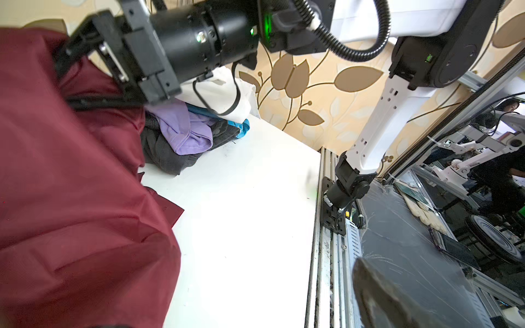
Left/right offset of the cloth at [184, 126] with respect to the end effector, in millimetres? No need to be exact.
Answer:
left 151
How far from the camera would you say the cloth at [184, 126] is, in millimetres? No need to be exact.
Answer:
371
